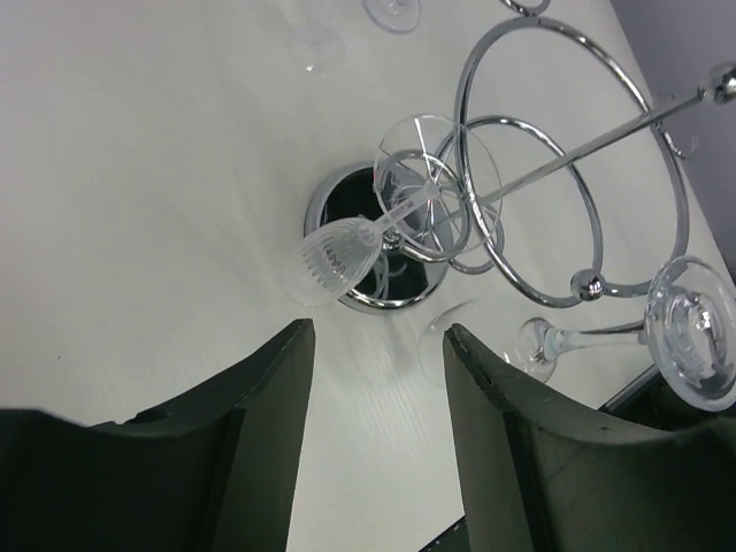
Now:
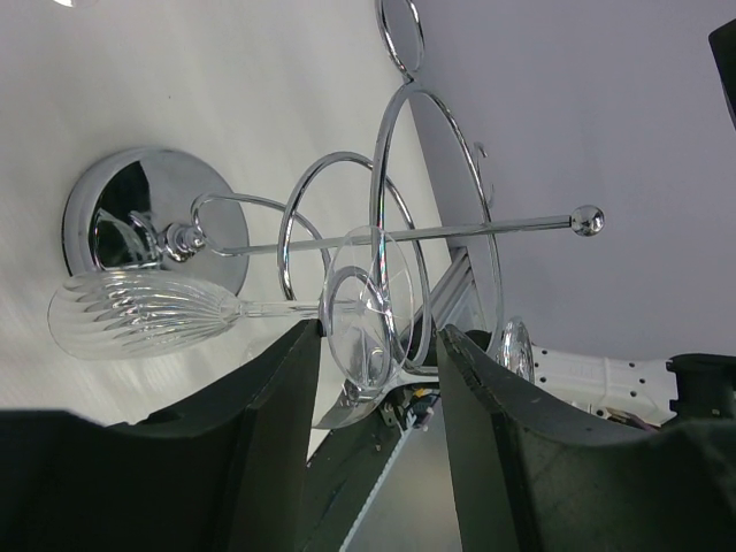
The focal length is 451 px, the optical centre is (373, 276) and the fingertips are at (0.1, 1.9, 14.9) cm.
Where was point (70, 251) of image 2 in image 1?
[307, 236]
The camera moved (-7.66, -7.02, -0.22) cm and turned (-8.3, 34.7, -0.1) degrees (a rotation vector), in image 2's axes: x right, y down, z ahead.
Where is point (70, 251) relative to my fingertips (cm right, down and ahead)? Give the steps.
In image 1: (307, 236)
Lens distortion: small
Without the rotation = (307, 236) rotated by (8.3, -34.7, 0.1) degrees = (-57, 139)
Parallax in x = -57 - 70 = -127 px
Pixels from centre = -57 - 373 = -430 px
Depth = (focal length * move right - pixels from centre * move ahead) / parallax = (451 * (-7.66) - (-430) * (-0.22)) / (-127) = (-3454.66 - 94.6) / (-127) = -3549.26 / (-127) = 27.9 cm
Right of the camera ~ -19.0 cm
Down from the camera ~ -1.6 cm
From the fingertips = (right, down, depth) - fingertips = (-19.0, -1.6, 27.9) - (0.1, 1.9, 14.9) = (-19.1, -3.5, 13.0) cm
Between the fingers? no
